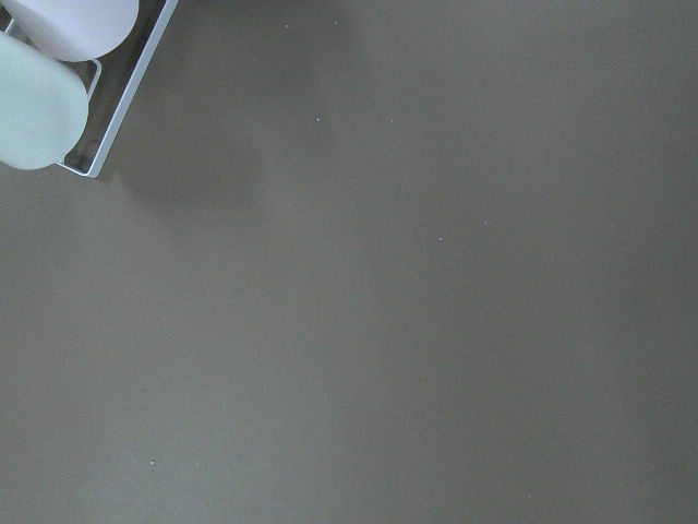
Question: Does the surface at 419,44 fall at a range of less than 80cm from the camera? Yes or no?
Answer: Yes.

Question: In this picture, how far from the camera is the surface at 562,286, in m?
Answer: 0.417m.

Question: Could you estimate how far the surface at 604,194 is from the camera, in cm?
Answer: 41.1cm.

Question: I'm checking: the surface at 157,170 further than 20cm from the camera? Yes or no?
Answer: Yes.

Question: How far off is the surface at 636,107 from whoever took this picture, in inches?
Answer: 16.0in.

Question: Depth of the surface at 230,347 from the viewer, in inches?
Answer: 16.6in.

